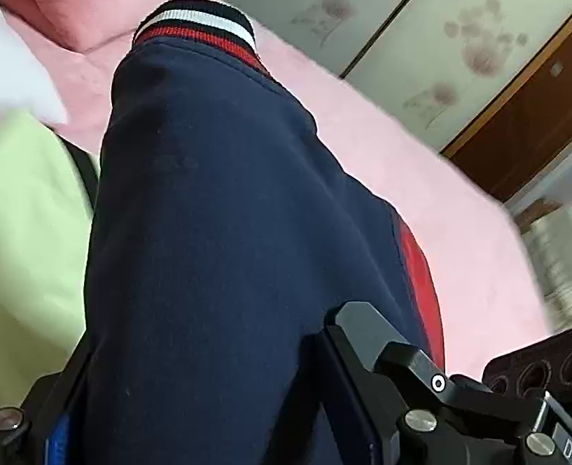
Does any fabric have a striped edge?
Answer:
yes, the navy garment
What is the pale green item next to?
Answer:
the navy garment
How far away does the point at (x=332, y=302) sit from the point where this was shot? In centimeters, please. Leave out the unit.
Answer:
12.2
I'd like to know the distance between the point at (x=71, y=94) and the folded navy-and-red jacket @ (x=225, y=244). In centimeters, please. Leave out the unit.
Answer:
62.0
Taking depth into account, what's the distance between the point at (x=16, y=228) and the point at (x=162, y=218)? In centimeters, please. Leave out the unit.
Answer:
22.9
Assess if the folded navy-and-red jacket @ (x=225, y=244) is at a larger distance from the camera than the point at (x=479, y=274).
Answer:
no
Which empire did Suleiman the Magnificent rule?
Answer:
the Ottoman Empire
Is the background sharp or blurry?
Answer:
blurry
